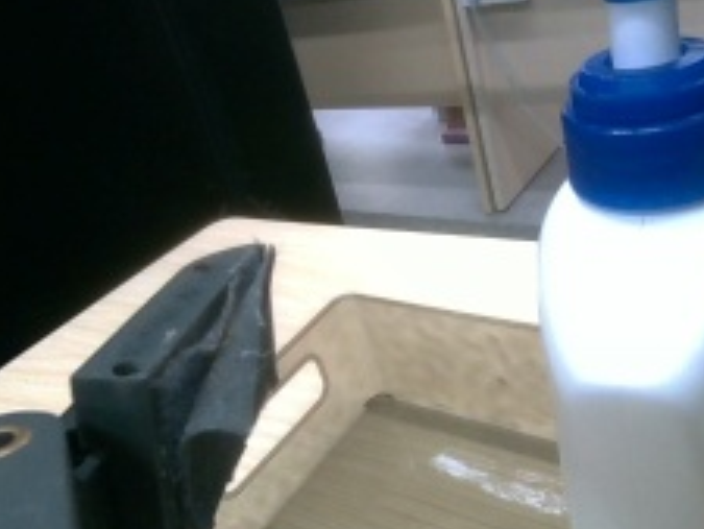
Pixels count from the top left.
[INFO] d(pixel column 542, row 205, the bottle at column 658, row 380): 71.2 inches
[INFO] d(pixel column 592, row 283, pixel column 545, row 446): 10.0 inches
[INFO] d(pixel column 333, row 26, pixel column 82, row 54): 27.1 inches
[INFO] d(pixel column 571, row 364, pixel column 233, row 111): 58.9 inches
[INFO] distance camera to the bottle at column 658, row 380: 4.3 inches
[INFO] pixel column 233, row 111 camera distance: 60.7 inches
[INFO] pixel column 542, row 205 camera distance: 72.6 inches
